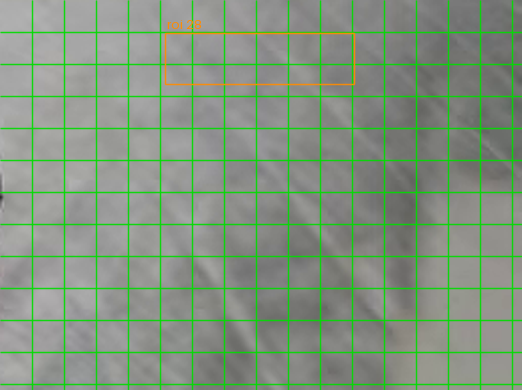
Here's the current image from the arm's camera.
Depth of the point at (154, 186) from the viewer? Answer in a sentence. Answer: It's roughly 66.2 centimeters from the lens.
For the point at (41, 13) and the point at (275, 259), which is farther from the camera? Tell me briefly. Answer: The point at (41, 13), by depth.
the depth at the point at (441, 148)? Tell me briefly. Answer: Looks like 70.5 centimeters.
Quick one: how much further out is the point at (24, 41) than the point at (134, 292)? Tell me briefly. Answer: 23.5 centimeters more distance.
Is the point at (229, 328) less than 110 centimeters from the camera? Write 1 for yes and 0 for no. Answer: 1
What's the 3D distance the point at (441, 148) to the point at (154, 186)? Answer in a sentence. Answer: It comes to 24.3 centimeters.
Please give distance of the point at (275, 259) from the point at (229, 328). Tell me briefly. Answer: Roughly 7.2 centimeters.
